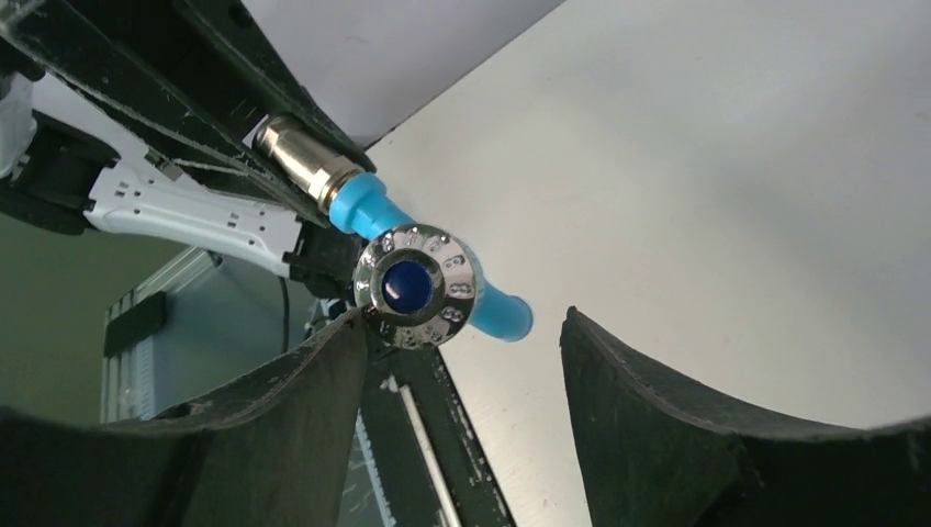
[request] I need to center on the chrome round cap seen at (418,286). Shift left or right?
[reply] left
